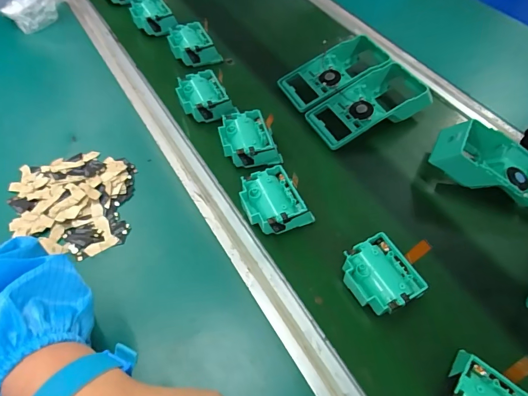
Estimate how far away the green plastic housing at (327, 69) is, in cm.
58.9
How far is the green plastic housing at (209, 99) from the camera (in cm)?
54.6
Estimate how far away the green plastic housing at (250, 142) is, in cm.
50.2
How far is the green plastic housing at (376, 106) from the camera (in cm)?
54.6
